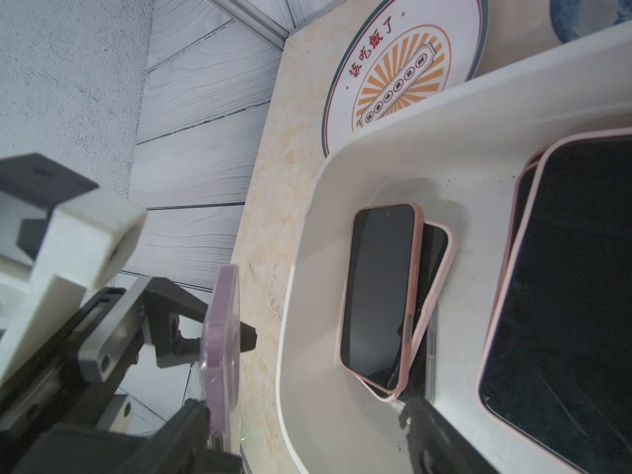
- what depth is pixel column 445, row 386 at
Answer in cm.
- 21.3 centimetres.
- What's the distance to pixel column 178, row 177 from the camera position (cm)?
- 56.5 centimetres.
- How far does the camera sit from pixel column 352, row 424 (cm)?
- 25.1 centimetres.
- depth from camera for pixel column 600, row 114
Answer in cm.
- 14.8 centimetres.
